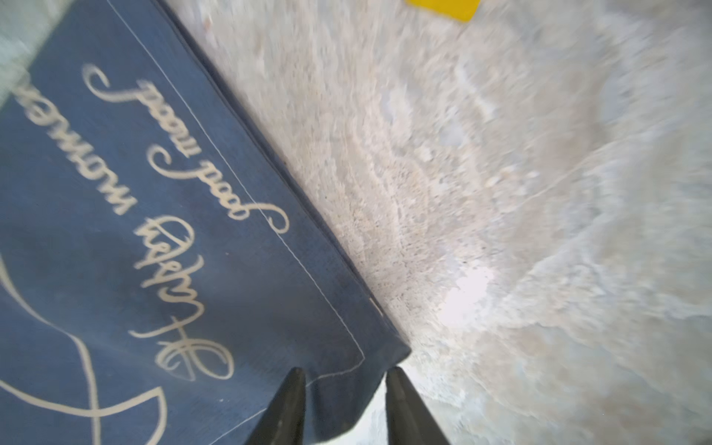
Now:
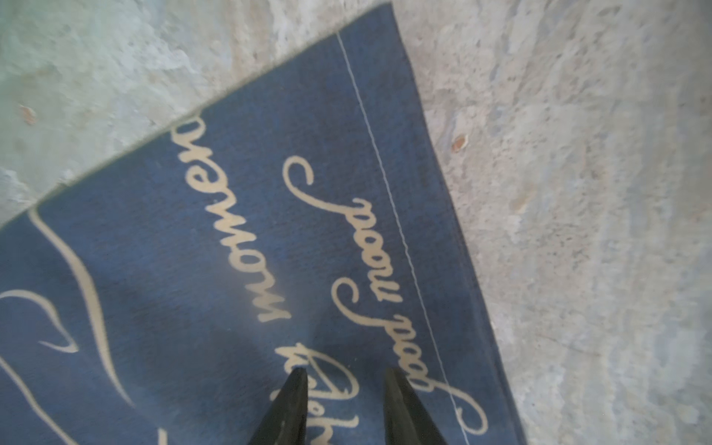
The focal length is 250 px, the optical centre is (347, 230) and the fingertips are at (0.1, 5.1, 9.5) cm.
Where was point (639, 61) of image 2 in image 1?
out of view
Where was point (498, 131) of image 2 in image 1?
[227, 6]
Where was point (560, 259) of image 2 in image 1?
[298, 77]
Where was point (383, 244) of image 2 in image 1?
[174, 113]
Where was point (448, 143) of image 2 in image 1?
[201, 28]
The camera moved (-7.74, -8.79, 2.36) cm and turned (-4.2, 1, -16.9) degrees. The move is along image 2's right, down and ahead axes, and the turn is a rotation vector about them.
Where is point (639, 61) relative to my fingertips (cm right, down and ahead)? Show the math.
Same point in image 1: out of view, so can't triangulate
Depth by eye ≈ 7.6 cm
Right of the camera ≈ 8.8 cm
Down from the camera ≈ -4.8 cm
From the fingertips = (right, down, depth) − fingertips = (8.8, -4.8, 7.6) − (0.1, 5.1, 9.5) = (8.7, -9.9, -1.9) cm
Would the fingertips close on that exact spot? no
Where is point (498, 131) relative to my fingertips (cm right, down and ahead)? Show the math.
Same point in image 1: (227, 6)
Lens distortion: small
Without the rotation = (227, 6) rotated by (4.2, -1, 16.9) degrees = (291, -60)
Shift in x = 291 − 498 = -207 px
Pixels from centre = 291 − 347 = -56 px
Depth = (focal length × move right − pixels from centre × move ahead) ÷ shift = (250 × (-7.74) − (-56) × 2.36) ÷ (-207) = (-1935 − (-132.16)) ÷ (-207) = -1802.84 ÷ (-207) = 8.7 cm
Right of the camera ≈ 5.3 cm
Down from the camera ≈ -3.2 cm
From the fingertips = (right, down, depth) − fingertips = (5.3, -3.2, 8.7) − (0.1, 5.1, 9.5) = (5.2, -8.3, -0.8) cm
Would the fingertips close on that exact spot? no
